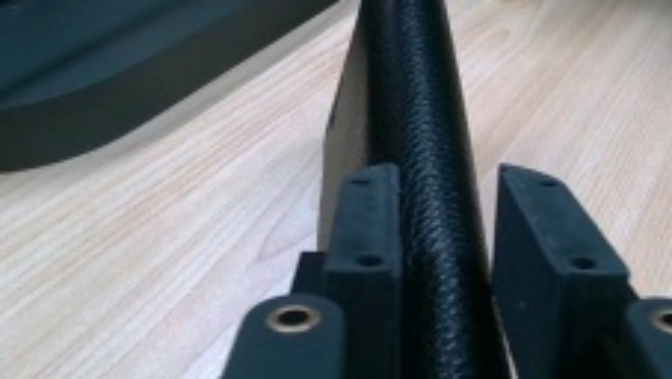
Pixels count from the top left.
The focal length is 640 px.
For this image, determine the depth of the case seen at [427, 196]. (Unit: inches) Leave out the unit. 4.8
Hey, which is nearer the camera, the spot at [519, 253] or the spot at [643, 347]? spot at [643, 347]
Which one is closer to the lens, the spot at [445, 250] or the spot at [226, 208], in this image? spot at [445, 250]
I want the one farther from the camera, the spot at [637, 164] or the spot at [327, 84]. spot at [327, 84]
